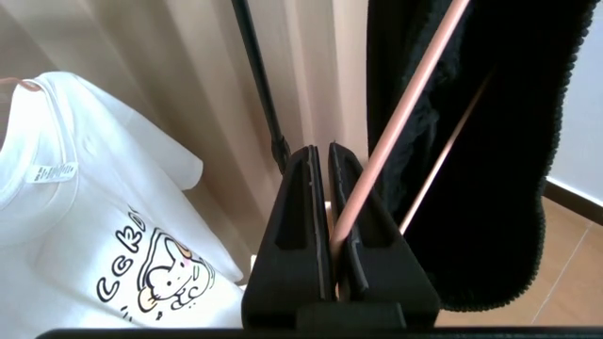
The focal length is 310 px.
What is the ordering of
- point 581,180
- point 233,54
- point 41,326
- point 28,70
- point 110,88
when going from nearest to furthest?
1. point 41,326
2. point 28,70
3. point 110,88
4. point 233,54
5. point 581,180

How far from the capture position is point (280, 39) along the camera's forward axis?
2.334 ft

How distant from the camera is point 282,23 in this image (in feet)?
2.25

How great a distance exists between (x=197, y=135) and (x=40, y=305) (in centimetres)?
48.8

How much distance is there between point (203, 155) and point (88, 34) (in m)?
0.36

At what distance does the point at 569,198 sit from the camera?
1229 mm

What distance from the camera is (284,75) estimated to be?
78.5 cm

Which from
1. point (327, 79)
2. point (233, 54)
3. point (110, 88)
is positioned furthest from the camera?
point (327, 79)

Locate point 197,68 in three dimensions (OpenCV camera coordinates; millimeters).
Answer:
(-198, -192, 587)

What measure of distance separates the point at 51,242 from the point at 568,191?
5.283 feet

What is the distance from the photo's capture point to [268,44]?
70.7 cm

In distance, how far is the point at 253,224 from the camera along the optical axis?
3.453 feet

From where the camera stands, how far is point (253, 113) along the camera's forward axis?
82.6 cm

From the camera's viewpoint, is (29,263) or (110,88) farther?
(110,88)

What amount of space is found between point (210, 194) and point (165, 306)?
426 millimetres

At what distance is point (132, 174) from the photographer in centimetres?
53.0

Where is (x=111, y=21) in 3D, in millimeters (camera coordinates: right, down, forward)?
(-321, -250, 516)

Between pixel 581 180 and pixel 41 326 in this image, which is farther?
pixel 581 180

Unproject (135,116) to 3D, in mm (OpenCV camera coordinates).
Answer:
(-288, -91, 532)

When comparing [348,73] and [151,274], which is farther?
[348,73]

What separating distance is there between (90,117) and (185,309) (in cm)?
37.2

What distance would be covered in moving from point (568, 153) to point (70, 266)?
1.49 metres

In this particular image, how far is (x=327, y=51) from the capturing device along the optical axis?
0.83m
